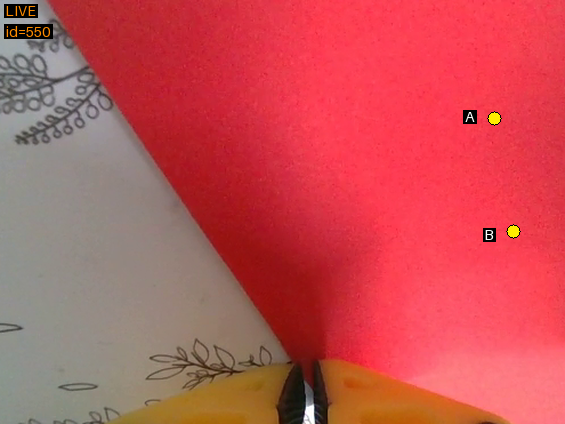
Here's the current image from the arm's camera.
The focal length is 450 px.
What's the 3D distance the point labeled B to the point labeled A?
about 0.024 m

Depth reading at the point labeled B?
about 0.086 m

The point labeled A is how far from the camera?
about 0.077 m

